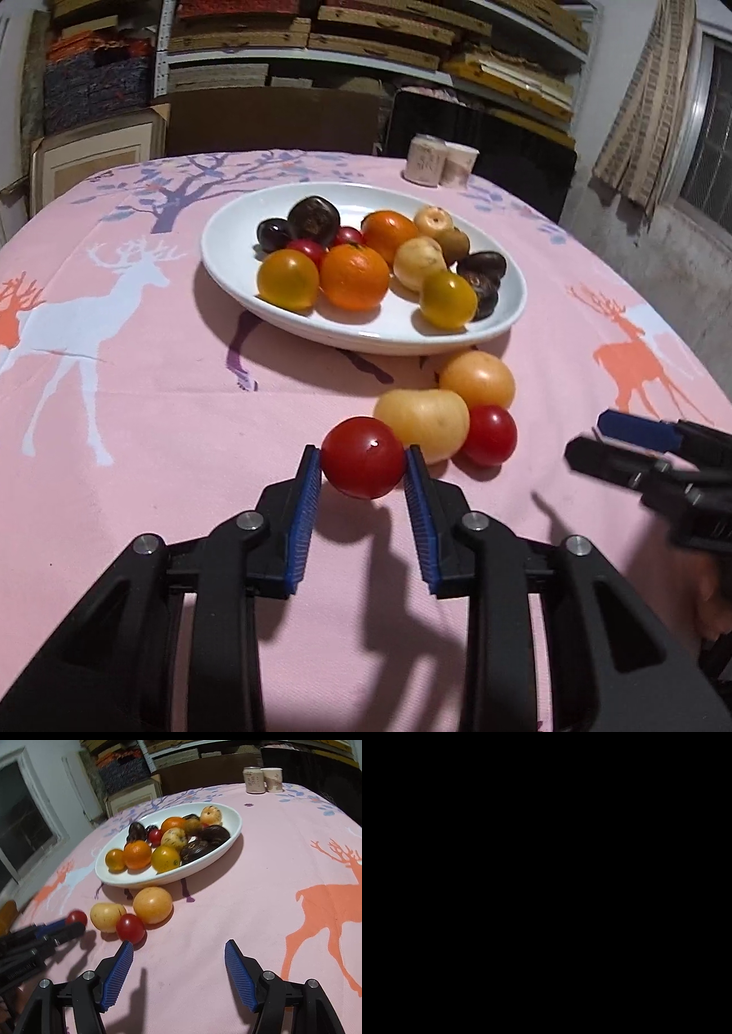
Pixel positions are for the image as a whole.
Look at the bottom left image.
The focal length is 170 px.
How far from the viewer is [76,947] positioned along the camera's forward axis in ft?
0.582

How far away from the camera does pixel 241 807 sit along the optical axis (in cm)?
35.6

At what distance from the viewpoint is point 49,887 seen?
34.7 centimetres

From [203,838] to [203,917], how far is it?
0.107 m

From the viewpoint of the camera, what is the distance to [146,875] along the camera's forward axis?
232 millimetres

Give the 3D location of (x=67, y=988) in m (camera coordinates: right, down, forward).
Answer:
(-0.057, 0.049, 0.056)

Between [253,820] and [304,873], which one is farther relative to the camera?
[253,820]

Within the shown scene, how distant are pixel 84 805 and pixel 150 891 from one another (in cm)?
167.2

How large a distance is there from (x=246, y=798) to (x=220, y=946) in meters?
0.437

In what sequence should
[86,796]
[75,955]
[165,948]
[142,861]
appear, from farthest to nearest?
1. [86,796]
2. [142,861]
3. [75,955]
4. [165,948]

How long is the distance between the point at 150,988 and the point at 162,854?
0.145m

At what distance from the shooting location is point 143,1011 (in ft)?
0.346

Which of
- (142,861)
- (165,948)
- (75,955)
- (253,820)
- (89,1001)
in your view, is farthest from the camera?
(253,820)

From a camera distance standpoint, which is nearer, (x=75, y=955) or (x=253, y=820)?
(x=75, y=955)

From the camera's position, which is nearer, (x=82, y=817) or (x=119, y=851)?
(x=119, y=851)

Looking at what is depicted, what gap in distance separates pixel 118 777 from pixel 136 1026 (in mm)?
1886

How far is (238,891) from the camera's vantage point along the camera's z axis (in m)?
0.172

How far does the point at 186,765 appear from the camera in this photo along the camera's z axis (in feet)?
3.592

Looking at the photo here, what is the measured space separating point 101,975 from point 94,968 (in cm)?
10.5

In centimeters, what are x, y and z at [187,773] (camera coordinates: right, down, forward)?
(6.1, -94.7, 113.9)

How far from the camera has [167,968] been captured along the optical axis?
13.1 centimetres

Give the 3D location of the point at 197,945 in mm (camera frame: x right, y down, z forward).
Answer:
(15, 52, 141)

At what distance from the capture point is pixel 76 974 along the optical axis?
0.477ft
